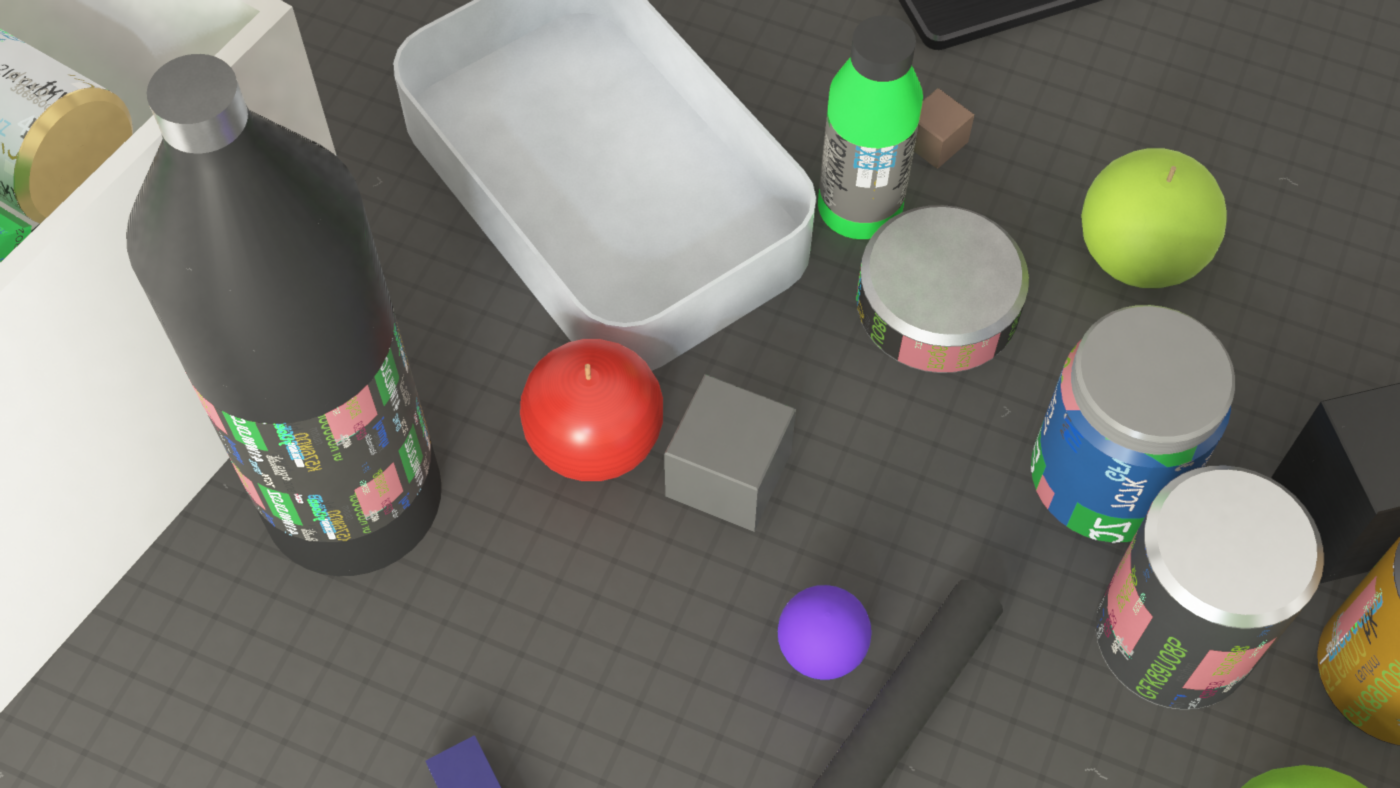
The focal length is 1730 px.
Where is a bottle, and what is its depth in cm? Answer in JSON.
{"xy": [870, 130], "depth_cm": 84.5}
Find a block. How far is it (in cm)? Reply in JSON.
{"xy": [942, 128], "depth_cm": 93.0}
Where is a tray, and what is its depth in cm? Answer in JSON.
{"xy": [607, 167], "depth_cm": 94.5}
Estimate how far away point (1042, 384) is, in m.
0.883
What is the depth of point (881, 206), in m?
0.902
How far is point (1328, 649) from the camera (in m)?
0.792
